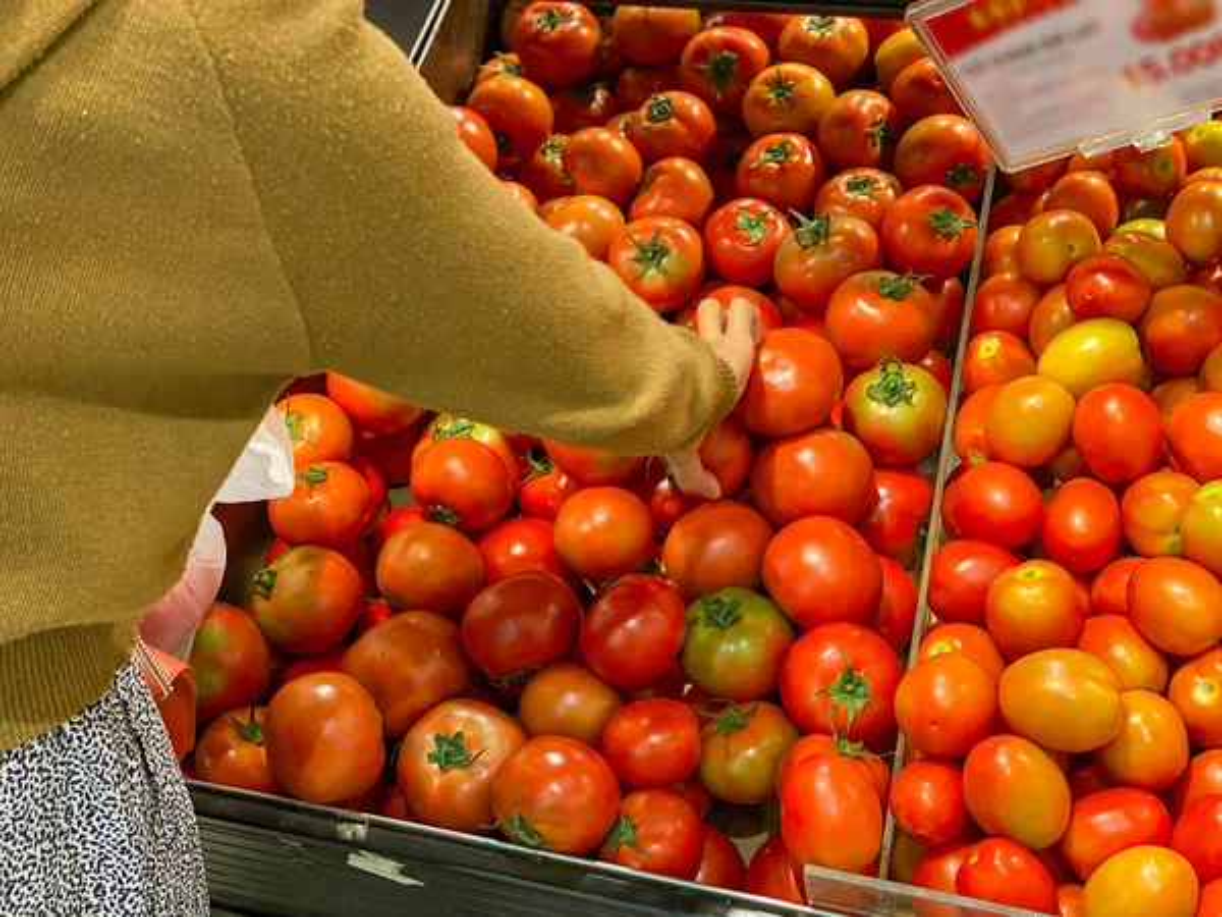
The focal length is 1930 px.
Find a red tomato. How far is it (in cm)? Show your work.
Pixel: (322, 726)
Edge pixels: (304, 677), (343, 799)
Size in the image = √((343 - 304)² + (799 - 677)²) = 128 px
Actual size ≈ 7.4 cm
Distance = focal length · actual size / size in the image = 1930 · 7.4 / 128 = 111.6 cm
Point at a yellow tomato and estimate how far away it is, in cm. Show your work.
Pixel: (1062, 699)
Edge pixels: (998, 683), (1119, 716)
Size in the image = √((1119 - 998)² + (716 - 683)²) = 125 px
Actual size ≈ 6.7 cm
Distance = focal length · actual size / size in the image = 1930 · 6.7 / 125 = 103.4 cm
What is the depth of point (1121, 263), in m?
1.19
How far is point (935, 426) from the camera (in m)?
1.21
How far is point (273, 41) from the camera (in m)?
0.74
